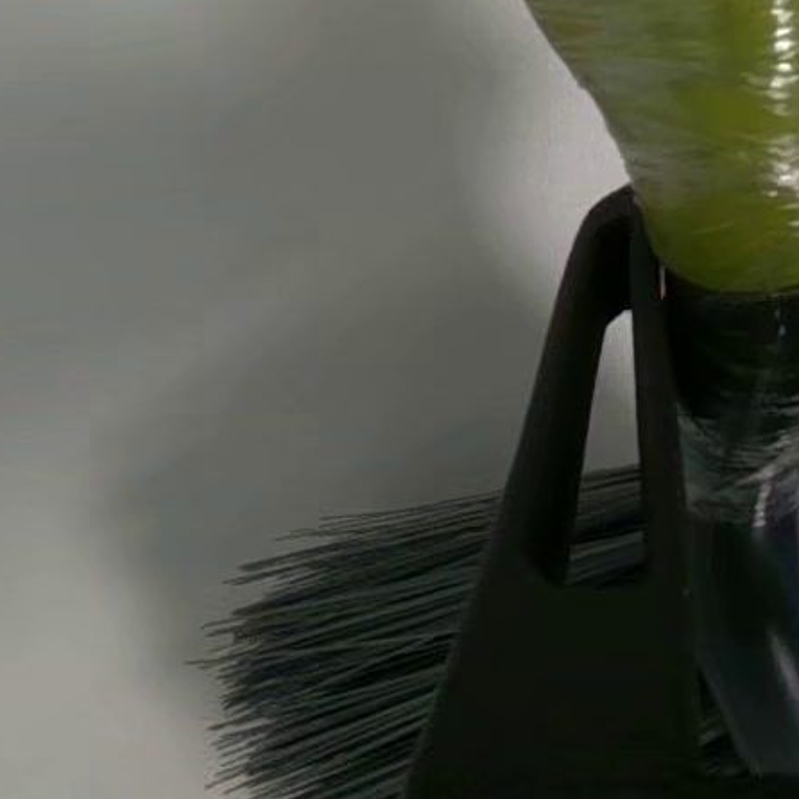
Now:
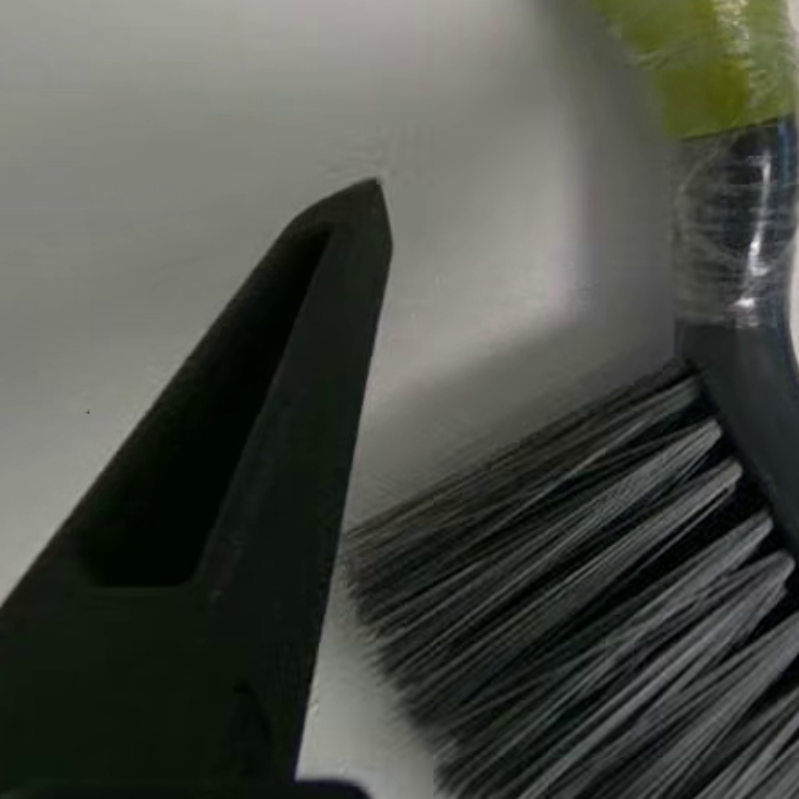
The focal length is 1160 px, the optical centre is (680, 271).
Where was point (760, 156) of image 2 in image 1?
moved
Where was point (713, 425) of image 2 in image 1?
moved
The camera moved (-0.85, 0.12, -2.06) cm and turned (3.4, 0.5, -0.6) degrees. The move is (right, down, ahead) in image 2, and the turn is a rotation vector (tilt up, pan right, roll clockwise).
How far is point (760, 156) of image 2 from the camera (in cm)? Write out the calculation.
Same point in image 1: it moved, so can't triangulate
Depth by eye ≈ 17.2 cm
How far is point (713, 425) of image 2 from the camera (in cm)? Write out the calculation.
Same point in image 1: it moved, so can't triangulate
Depth by eye ≈ 18.6 cm
